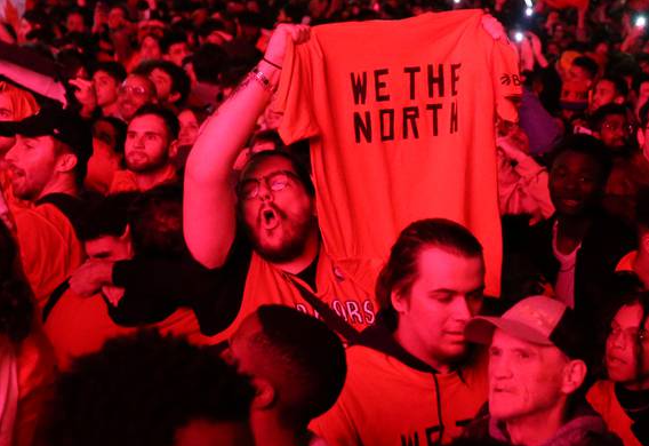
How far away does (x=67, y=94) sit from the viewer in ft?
20.0

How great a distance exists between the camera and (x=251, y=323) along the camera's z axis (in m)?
3.08

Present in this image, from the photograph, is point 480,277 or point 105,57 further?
point 105,57

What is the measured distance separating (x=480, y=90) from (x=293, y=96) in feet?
2.48

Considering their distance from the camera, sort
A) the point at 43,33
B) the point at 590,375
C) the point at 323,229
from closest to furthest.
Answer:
the point at 590,375 → the point at 323,229 → the point at 43,33

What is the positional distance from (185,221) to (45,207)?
1.04 meters

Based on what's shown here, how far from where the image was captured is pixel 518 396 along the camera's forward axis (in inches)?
133

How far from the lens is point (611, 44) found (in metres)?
16.0

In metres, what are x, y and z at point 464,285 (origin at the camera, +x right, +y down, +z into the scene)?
(0.45, 0.20, 3.87)

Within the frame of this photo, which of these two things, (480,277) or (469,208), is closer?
(480,277)

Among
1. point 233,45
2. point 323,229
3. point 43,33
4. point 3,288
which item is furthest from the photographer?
point 43,33

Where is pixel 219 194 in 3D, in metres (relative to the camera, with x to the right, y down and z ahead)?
(-0.36, -0.10, 4.09)

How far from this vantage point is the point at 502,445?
1.94 m

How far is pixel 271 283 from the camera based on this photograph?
14.0 feet

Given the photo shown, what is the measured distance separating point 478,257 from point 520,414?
0.70 metres

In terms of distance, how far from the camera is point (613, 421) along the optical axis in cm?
393

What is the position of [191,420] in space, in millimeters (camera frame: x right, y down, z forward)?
(-211, 312, 1901)

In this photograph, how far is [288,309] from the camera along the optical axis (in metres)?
3.16

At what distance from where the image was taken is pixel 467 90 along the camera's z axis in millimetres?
4710

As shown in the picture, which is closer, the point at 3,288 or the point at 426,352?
the point at 3,288

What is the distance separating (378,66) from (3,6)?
955 cm

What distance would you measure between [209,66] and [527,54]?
8.84 feet

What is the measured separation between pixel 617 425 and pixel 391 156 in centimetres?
143
